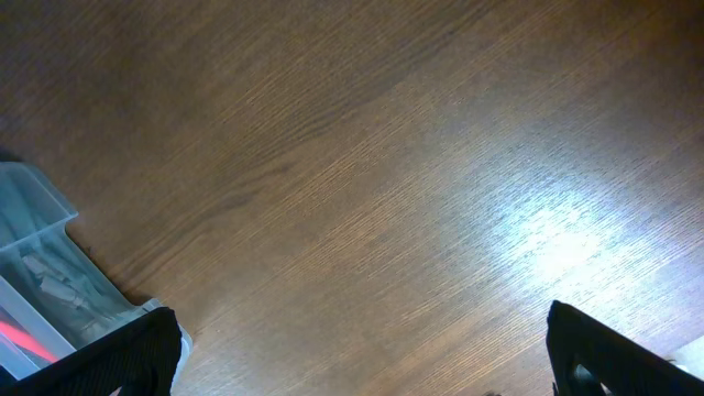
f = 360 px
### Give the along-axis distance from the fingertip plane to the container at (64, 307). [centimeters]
The fingertips would come level with the container after a forward move of 18.1 cm.

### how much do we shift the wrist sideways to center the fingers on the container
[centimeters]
The off-center distance of the container from the gripper centerline is 26.5 cm left.

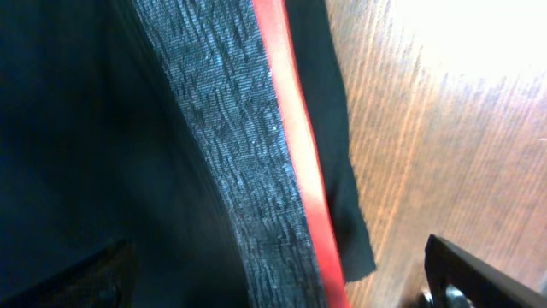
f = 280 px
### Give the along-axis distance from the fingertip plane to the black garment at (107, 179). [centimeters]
The fingertips would come level with the black garment at (107, 179) after a forward move of 6.1 cm.

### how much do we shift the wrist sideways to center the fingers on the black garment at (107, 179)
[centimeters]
The off-center distance of the black garment at (107, 179) from the gripper centerline is 9.2 cm left.

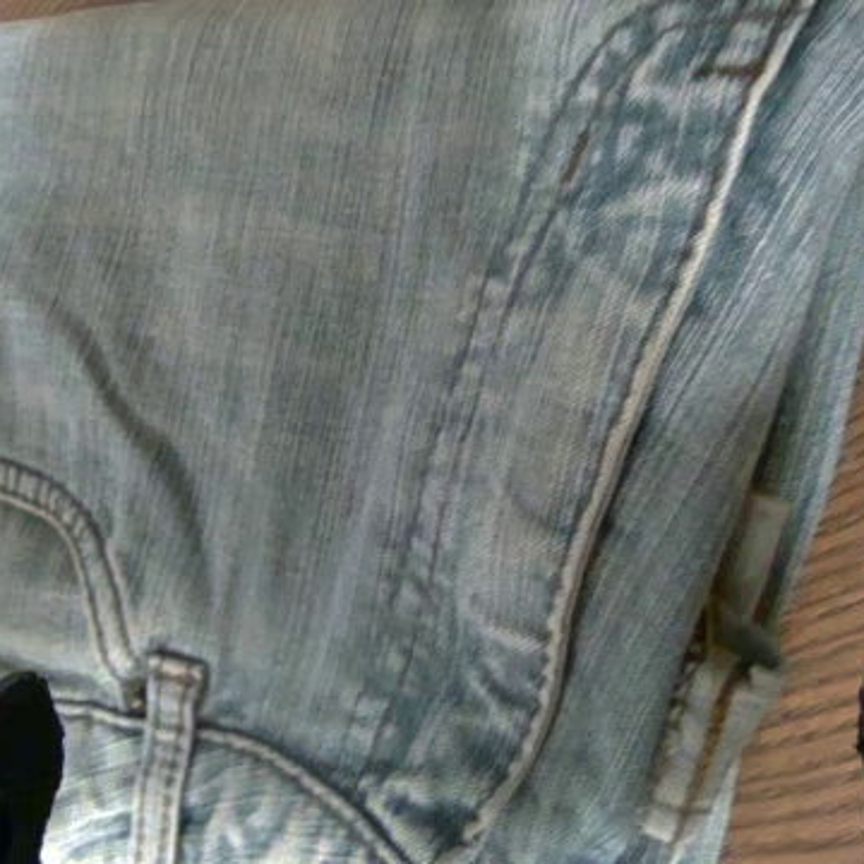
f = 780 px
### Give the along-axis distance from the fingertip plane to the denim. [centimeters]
The fingertips would come level with the denim after a forward move of 6.9 cm.

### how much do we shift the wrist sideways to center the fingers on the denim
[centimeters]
The off-center distance of the denim from the gripper centerline is 1.4 cm left.

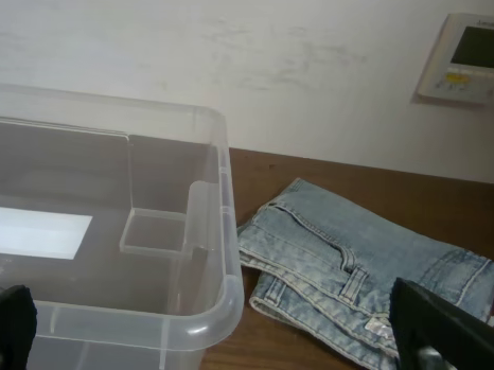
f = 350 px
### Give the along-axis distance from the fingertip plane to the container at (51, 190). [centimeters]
The fingertips would come level with the container at (51, 190) after a forward move of 29.1 cm.

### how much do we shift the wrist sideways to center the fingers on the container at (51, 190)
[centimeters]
The off-center distance of the container at (51, 190) from the gripper centerline is 17.6 cm left.

